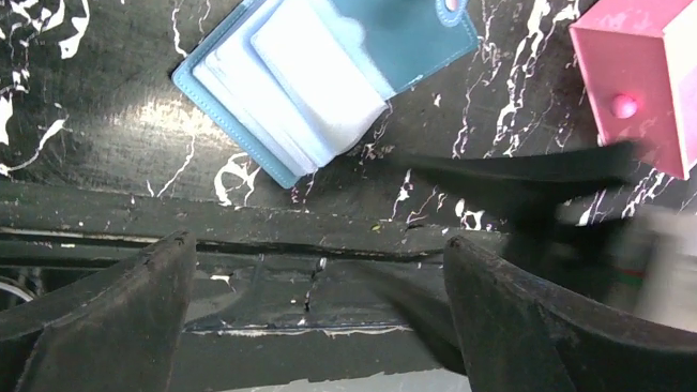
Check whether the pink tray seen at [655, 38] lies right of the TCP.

yes

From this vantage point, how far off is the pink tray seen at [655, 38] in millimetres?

309 mm from the camera.

